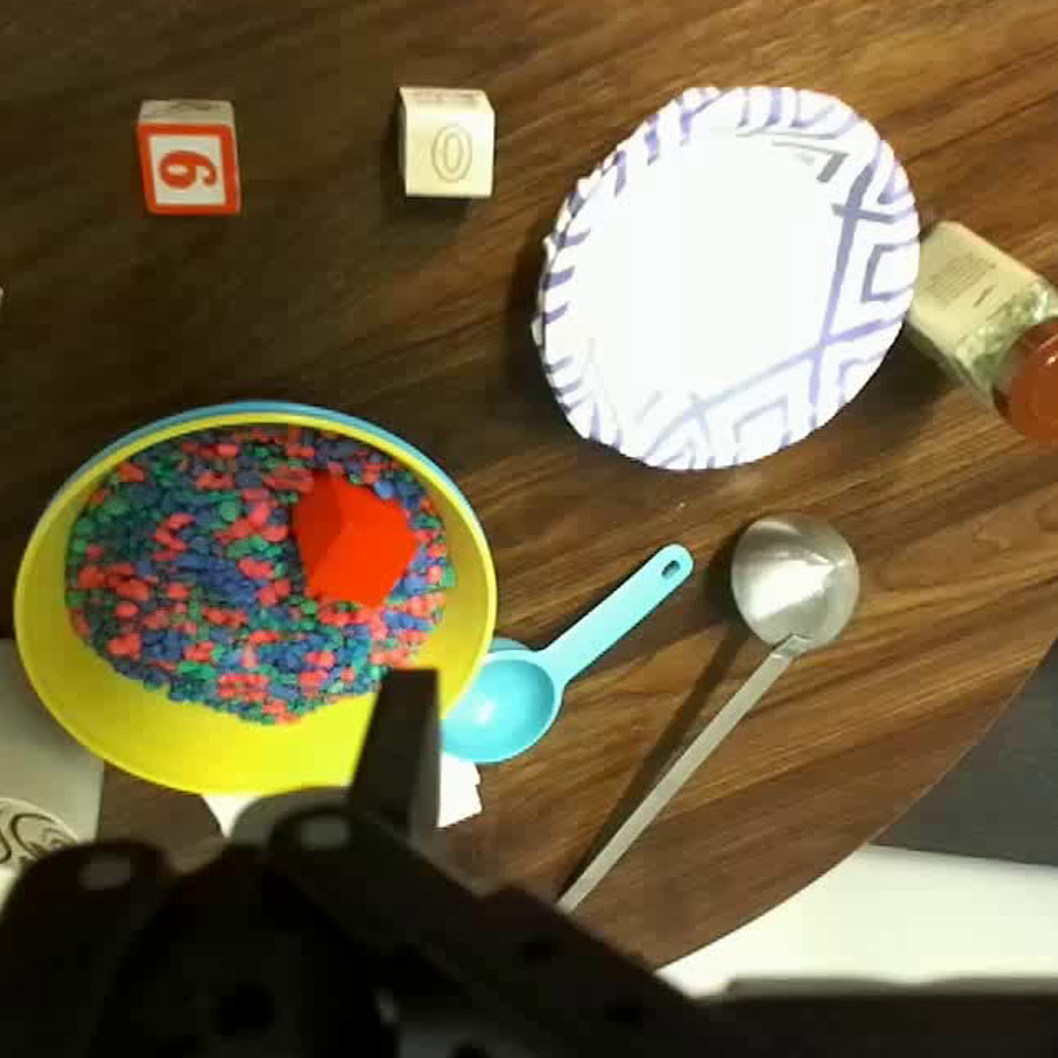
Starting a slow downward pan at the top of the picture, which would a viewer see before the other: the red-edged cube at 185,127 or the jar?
The red-edged cube

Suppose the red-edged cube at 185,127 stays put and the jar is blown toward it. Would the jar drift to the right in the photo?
No

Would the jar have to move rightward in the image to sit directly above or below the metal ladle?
No

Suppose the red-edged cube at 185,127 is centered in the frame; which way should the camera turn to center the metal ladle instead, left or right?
Right

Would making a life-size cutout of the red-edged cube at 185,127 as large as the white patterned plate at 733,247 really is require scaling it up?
Yes

